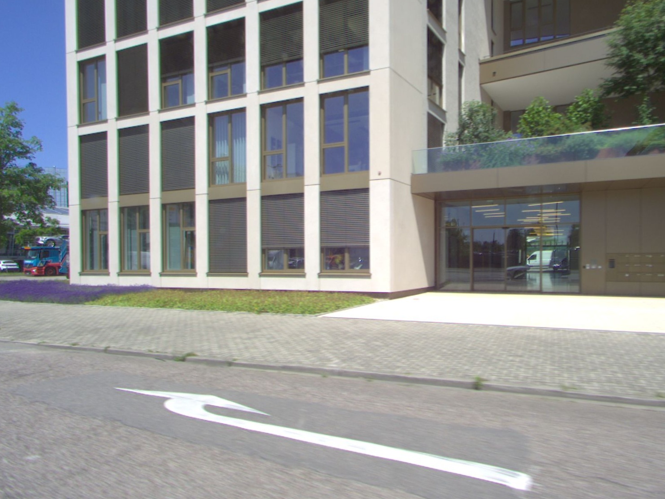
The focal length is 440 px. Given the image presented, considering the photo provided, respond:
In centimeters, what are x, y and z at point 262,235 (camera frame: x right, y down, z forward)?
(-280, -54, 1806)

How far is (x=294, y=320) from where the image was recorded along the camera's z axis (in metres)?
11.1

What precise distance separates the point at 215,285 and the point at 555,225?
1412 cm

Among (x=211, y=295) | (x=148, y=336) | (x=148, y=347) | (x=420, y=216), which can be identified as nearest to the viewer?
(x=148, y=347)

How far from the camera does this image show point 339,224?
1651 cm

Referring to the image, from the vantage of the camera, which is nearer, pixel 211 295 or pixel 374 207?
pixel 211 295

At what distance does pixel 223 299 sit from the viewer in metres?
14.0

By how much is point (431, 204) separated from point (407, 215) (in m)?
2.52

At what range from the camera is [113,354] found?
815 cm

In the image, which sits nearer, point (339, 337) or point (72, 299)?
point (339, 337)

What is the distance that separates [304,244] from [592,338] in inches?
441

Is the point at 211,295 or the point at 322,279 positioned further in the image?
the point at 322,279

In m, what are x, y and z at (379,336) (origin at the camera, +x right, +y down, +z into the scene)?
(0.97, 1.70, 8.86)

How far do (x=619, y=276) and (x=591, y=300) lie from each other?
268 centimetres

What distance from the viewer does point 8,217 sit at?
30.7m

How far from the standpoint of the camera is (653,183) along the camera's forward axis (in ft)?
49.6

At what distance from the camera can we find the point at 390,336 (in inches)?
345

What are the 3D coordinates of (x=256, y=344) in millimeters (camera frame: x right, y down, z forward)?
(-1439, 1746, 8458)

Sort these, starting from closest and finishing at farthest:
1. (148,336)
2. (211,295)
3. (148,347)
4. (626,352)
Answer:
(626,352)
(148,347)
(148,336)
(211,295)

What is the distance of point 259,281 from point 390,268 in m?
5.63

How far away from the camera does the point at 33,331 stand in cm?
1072

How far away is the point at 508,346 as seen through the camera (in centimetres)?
753

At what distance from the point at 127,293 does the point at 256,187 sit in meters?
6.28
